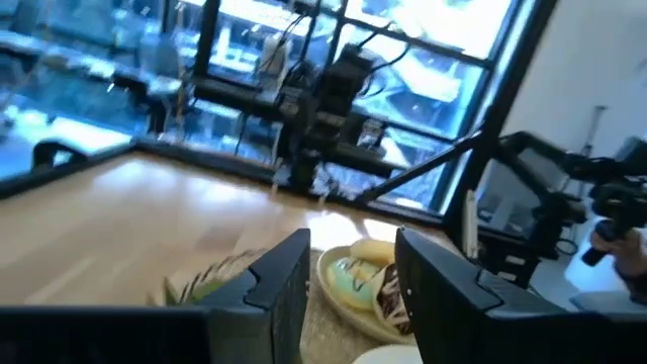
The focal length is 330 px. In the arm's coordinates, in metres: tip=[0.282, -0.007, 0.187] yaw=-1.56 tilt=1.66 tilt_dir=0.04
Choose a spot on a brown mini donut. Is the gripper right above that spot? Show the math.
Brown mini donut: pixel (389, 308)
Going straight down, the gripper lands: below the picture
Error right in the picture ≈ 0.110 m
Error up in the picture ≈ 0.228 m
Picture right, in the arm's axes = (cos(yaw), sin(yaw)) = (cos(-1.56), sin(-1.56)) = (0.011, -1.000)
Picture up, in the arm's axes = (-sin(yaw), cos(yaw)) = (1.000, 0.011)
Move = error right * picture right + error up * picture up = 0.110 * (0.011, -1.000) + 0.228 * (1.000, 0.011) = (0.229, -0.107) m
Goal = tip + move = (0.282, -0.007) + (0.229, -0.107) = (0.511, -0.114) m
Length of the move = sqrt(0.229^2 + (-0.107)^2) = 0.253 m
Lined up (within 0.02 m)? 0.253 >= 0.02, so no
